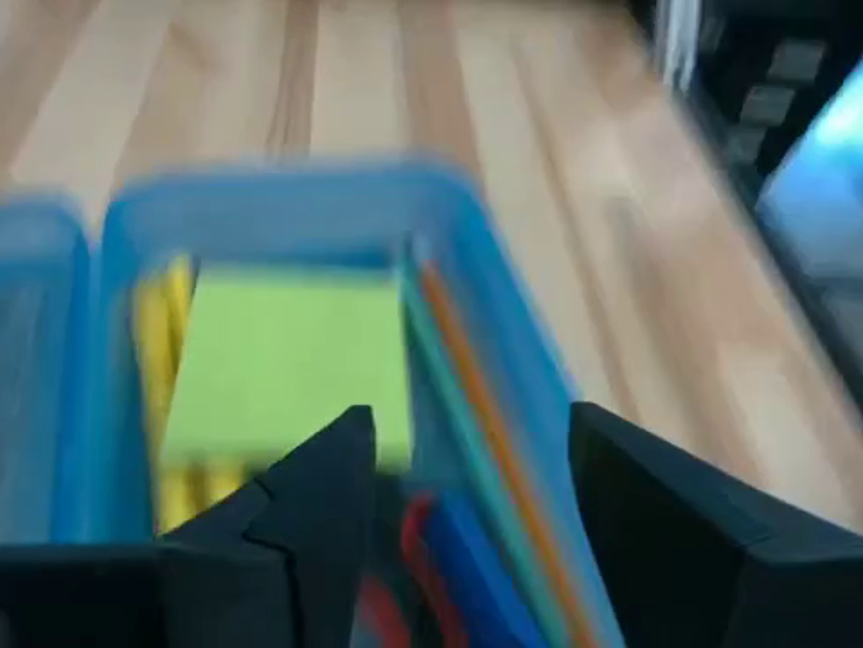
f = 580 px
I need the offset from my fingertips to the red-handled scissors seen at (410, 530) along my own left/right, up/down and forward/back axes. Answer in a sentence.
Head 1.2 centimetres to the left, 6.2 centimetres down and 4.9 centimetres forward.
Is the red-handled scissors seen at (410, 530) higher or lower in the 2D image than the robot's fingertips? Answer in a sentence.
In the 2D image, the red-handled scissors seen at (410, 530) appears lower than the robot's fingertips.
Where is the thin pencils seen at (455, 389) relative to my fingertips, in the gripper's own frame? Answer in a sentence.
The TCP reaches the thin pencils seen at (455, 389) after a tool-frame translation of 0.3 centimetres to the right, 3.8 centimetres down and 9.7 centimetres forward.
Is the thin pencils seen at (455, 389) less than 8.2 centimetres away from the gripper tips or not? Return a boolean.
false
